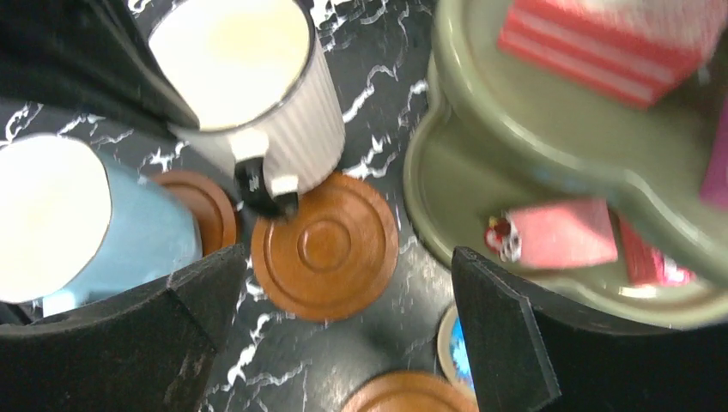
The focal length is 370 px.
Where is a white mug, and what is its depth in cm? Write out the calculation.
Location: (236, 47)
Endpoints: (199, 118), (333, 85)
Span in the image = sqrt((333 - 199)**2 + (118 - 85)**2) = 138 px
Actual span ~ 6.9 cm
Distance = focal length * actual span / span in the image = 370 * 6.9 / 138 = 18.5 cm
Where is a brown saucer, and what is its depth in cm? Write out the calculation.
Location: (324, 255)
Endpoints: (265, 291), (391, 215)
Span in the image = sqrt((391 - 265)**2 + (291 - 215)**2) = 147 px
Actual span ~ 10.7 cm
Distance = focal length * actual span / span in the image = 370 * 10.7 / 147 = 26.9 cm
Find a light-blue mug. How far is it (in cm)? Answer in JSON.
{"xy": [100, 233], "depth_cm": 17.2}
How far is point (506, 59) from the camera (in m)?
0.16
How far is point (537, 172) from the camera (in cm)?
14.5
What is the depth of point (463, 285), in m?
0.13
